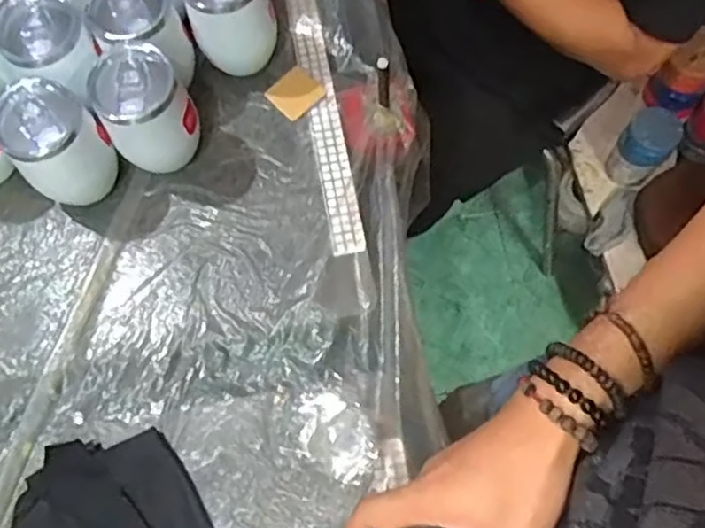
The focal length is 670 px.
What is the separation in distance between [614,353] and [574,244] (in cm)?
123.6

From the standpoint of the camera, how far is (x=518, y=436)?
1.205ft

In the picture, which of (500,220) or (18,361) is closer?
(18,361)

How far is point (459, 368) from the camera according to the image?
1.46 meters

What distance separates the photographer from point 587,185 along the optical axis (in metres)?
1.39

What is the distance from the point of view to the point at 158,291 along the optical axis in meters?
0.65

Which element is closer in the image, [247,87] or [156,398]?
[156,398]

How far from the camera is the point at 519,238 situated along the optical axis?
5.304 ft

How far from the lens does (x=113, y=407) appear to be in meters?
0.61

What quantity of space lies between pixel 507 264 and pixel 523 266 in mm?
37

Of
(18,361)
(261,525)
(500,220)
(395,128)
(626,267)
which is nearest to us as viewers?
(261,525)

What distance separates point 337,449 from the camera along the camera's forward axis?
56.2cm

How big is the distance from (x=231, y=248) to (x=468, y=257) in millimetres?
1014

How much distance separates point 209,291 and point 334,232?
0.441 ft

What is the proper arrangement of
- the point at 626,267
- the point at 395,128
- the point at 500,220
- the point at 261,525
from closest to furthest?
1. the point at 261,525
2. the point at 395,128
3. the point at 626,267
4. the point at 500,220

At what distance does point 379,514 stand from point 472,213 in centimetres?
128.3

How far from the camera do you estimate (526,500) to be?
35.3 cm

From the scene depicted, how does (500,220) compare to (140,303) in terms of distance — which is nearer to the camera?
(140,303)

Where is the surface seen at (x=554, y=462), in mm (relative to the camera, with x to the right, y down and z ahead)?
(106, 105, 352)

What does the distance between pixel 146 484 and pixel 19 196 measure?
12.99 inches

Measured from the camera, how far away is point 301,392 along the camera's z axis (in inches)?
23.95

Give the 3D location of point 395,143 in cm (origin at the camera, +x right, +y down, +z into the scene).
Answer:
(4.6, -12.8, 71.2)

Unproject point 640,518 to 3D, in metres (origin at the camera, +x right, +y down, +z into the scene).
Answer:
(0.125, 0.111, 0.291)
